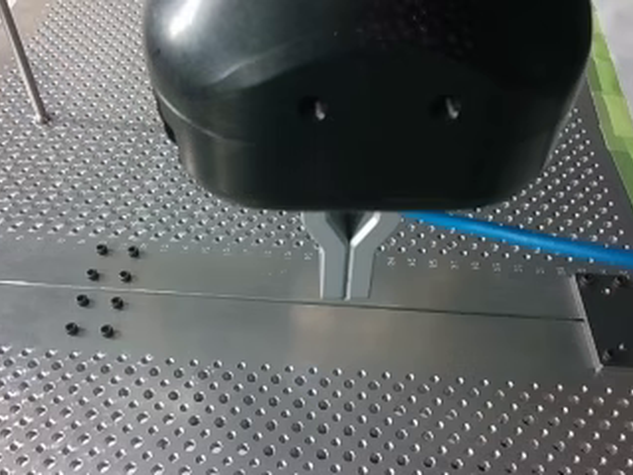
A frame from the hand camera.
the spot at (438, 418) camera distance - 47.1 centimetres
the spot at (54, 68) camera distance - 77.1 centimetres
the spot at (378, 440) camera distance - 45.6 centimetres
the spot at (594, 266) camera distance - 58.3 centimetres
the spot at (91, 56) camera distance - 79.3 centimetres
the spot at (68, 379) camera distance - 48.4 centimetres
